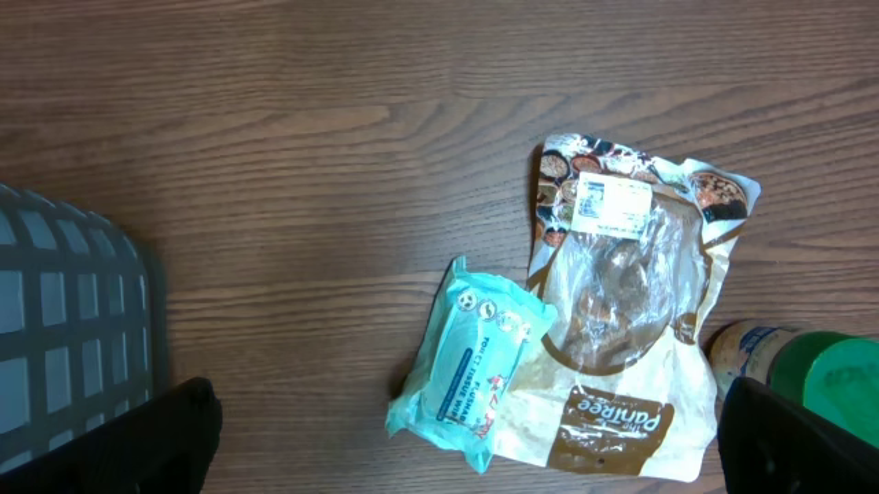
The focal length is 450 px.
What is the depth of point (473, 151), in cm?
32.4
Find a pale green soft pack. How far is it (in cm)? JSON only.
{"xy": [489, 321], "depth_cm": 29.3}
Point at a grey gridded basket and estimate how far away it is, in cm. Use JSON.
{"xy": [80, 324], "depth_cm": 20.8}
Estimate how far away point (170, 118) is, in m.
0.32
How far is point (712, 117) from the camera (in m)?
0.33
